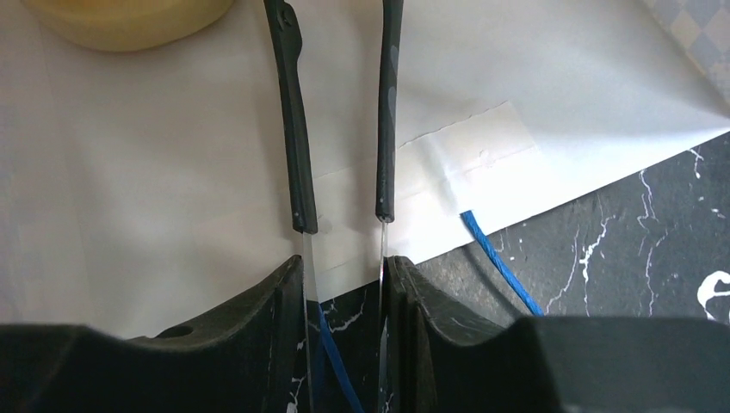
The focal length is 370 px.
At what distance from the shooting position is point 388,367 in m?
0.152

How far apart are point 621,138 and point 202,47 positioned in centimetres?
20.7

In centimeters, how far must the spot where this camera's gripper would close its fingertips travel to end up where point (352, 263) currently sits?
1.3

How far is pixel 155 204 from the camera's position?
164 millimetres

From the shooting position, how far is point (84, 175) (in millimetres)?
166

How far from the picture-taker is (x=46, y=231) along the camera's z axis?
160 millimetres

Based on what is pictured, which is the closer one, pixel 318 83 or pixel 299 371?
pixel 299 371

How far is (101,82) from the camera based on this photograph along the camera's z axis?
176 millimetres

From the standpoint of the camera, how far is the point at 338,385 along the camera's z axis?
151 mm

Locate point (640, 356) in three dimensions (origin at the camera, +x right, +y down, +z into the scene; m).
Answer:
(0.024, 0.013, 0.032)

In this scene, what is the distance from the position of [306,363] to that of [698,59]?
0.786 ft

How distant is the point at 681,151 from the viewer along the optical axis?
0.581ft

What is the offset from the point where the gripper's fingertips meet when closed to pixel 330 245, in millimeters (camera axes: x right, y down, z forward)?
(-7, -2, 12)

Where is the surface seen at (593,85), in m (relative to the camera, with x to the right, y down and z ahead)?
(0.113, -0.062, 0.183)

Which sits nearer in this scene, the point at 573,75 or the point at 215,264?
the point at 215,264

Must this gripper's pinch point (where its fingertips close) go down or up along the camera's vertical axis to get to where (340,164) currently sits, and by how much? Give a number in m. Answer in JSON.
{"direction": "up", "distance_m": 0.038}

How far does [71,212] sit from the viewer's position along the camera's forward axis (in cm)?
16.2

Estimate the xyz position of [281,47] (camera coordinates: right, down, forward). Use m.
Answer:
(-0.038, -0.073, 0.167)

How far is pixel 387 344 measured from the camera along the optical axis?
0.151m

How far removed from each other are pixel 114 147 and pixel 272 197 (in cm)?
7.7

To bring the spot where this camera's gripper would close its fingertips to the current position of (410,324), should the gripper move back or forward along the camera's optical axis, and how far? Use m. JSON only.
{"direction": "back", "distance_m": 0.066}

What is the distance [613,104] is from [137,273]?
0.766 ft

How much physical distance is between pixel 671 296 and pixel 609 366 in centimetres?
17.5

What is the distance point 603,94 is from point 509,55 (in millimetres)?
50
